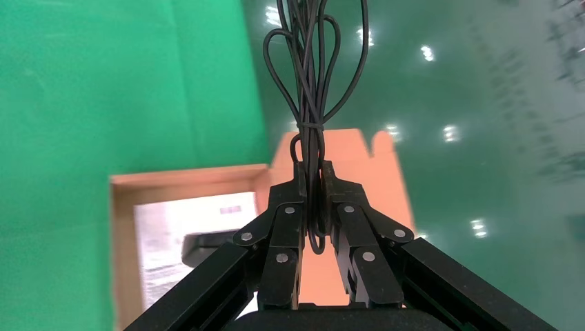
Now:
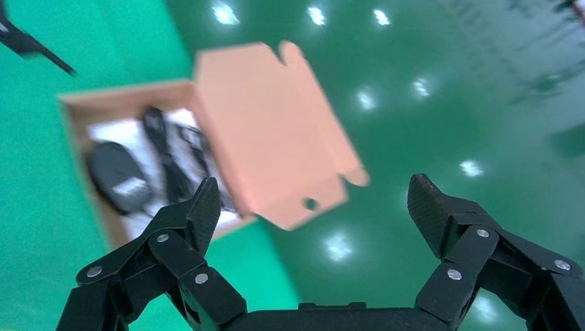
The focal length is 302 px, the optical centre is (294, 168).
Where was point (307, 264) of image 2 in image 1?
out of view
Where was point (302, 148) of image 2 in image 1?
hidden
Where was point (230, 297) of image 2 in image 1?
on the gripper
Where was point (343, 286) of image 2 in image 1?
out of view
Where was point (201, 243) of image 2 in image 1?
on the gripper
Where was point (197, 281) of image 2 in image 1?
on the gripper
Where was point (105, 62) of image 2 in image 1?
[168, 113]
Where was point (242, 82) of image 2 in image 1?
hidden
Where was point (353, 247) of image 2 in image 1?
out of view
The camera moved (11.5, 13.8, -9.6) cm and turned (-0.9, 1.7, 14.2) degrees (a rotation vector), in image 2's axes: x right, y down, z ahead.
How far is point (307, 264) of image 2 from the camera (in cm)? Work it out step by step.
In image 1: out of view, so can't triangulate
Estimated depth ~ 48.1 cm
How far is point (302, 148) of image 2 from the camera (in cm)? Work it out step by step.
In image 1: hidden, so can't triangulate
Estimated depth ~ 52.5 cm
